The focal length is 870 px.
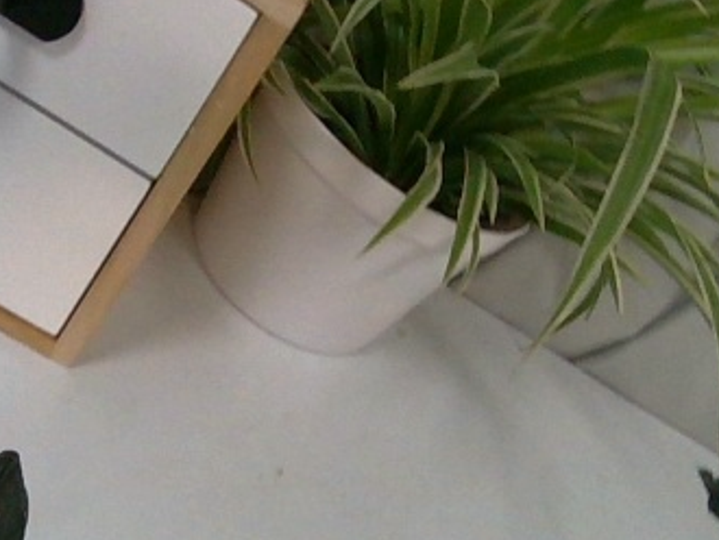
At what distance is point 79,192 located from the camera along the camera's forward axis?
34.2 cm

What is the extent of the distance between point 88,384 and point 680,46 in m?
0.318

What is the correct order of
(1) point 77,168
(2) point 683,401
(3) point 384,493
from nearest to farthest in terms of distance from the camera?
(1) point 77,168
(3) point 384,493
(2) point 683,401

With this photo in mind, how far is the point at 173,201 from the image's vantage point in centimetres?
34.1

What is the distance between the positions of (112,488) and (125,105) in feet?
0.544

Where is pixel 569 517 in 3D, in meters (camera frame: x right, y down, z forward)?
(0.132, 0.157, 0.558)

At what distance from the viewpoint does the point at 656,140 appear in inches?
12.94

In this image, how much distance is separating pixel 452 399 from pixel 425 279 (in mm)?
125

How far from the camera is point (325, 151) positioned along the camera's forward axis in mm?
424

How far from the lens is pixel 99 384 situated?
40.5 cm

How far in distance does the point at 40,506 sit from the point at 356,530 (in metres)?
0.166

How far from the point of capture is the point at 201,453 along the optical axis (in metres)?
0.413

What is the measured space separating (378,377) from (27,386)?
230 mm

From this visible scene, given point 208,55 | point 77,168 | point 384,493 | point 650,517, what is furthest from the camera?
point 650,517

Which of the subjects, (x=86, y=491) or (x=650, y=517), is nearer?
(x=86, y=491)

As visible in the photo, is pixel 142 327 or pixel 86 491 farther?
pixel 142 327

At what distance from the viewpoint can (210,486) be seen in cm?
40.3

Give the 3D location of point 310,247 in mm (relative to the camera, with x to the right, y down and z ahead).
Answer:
(-26, -12, 460)

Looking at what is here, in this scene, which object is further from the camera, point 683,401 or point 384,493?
point 683,401

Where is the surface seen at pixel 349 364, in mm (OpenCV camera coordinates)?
(-7, 58, 535)

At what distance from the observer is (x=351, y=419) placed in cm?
49.9

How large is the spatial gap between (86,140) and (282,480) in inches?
7.85

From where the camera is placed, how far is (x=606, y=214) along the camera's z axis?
32.8cm
